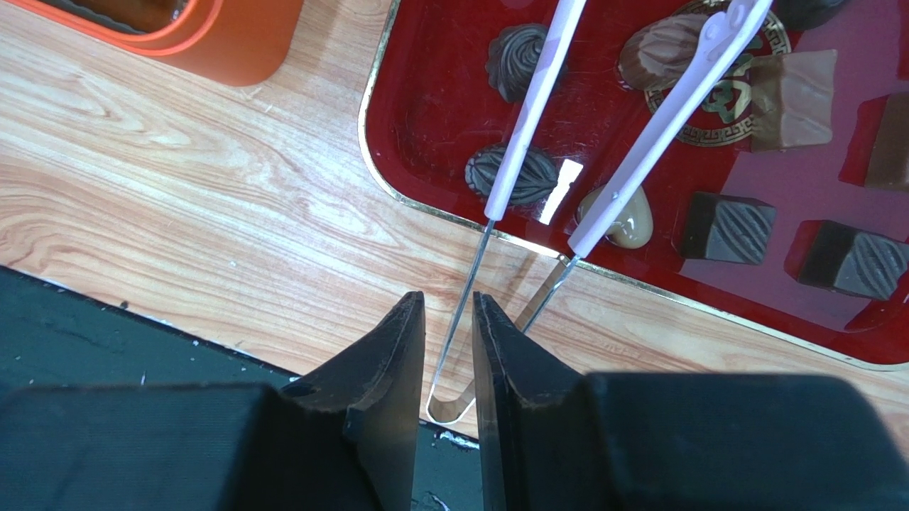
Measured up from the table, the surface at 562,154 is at 0cm.
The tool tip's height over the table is 5cm.
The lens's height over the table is 19cm.
